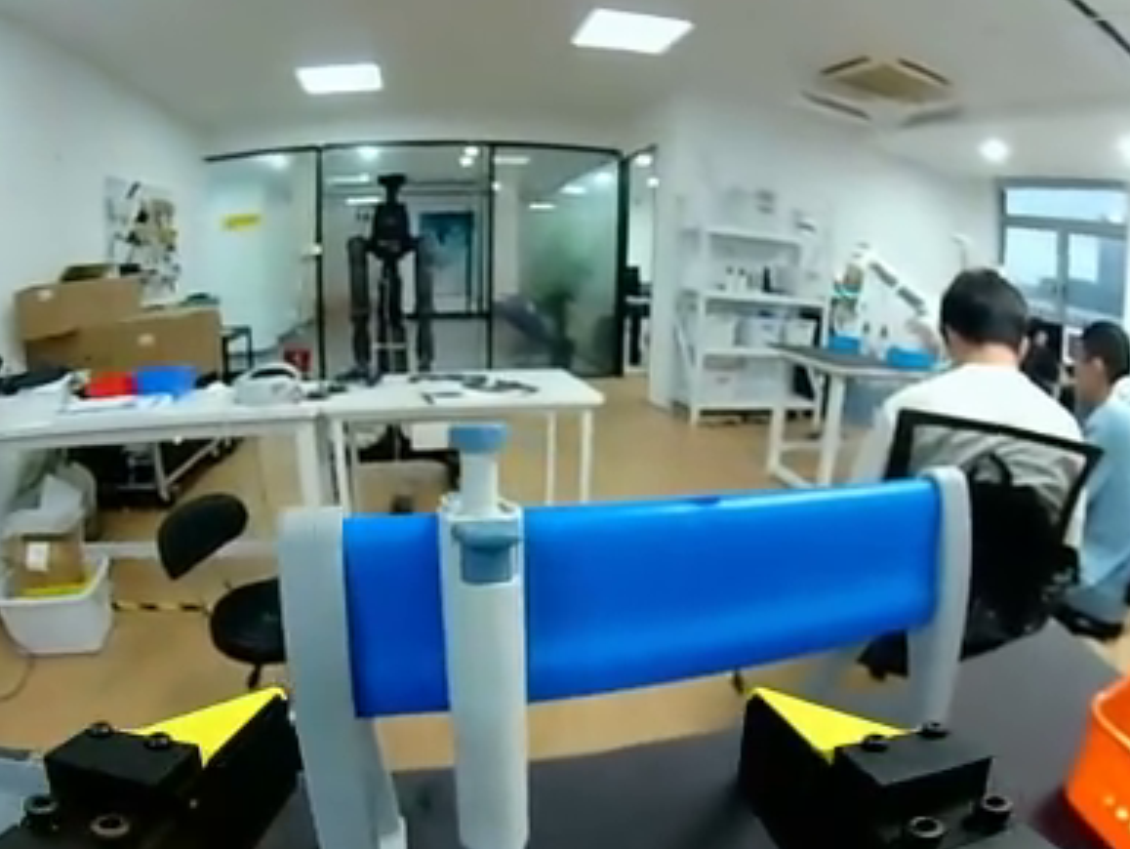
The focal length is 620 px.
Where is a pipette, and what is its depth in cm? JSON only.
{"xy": [487, 619], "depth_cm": 17.4}
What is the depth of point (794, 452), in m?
3.79
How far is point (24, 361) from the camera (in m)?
2.40
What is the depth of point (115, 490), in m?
2.67
